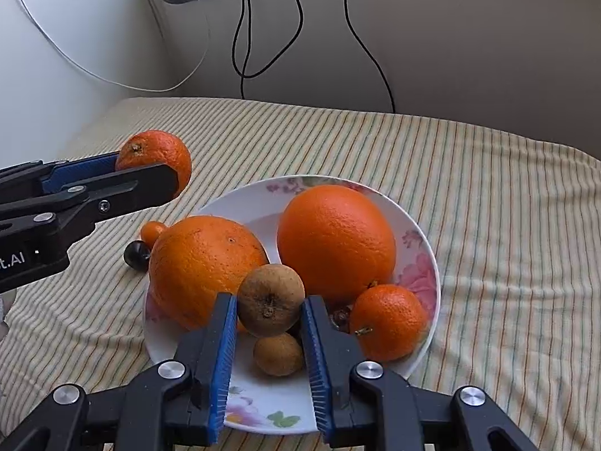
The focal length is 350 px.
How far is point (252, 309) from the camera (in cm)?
11.9
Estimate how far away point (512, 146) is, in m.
0.26
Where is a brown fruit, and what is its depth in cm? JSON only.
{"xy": [270, 294], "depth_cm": 11.9}
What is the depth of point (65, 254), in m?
0.10
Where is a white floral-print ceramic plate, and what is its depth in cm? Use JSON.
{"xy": [264, 405], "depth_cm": 15.3}
